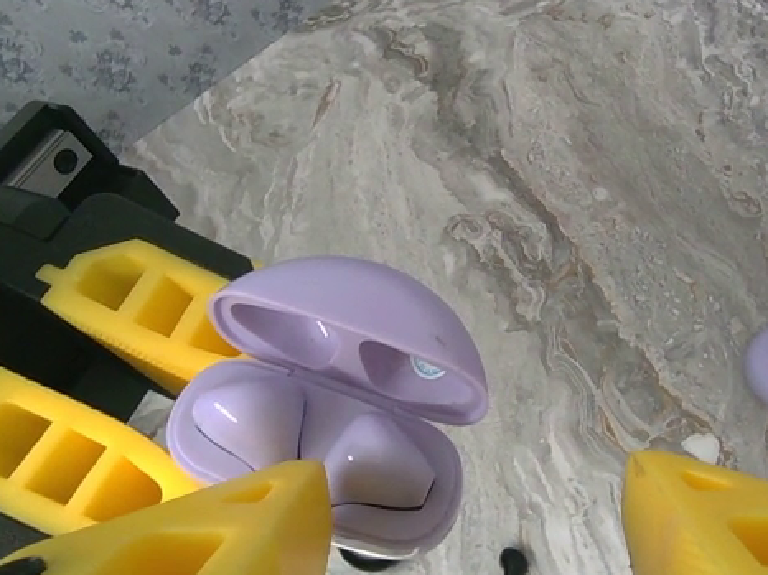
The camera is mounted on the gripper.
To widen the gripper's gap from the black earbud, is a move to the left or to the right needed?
left
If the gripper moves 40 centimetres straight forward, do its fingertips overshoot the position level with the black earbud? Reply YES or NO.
YES
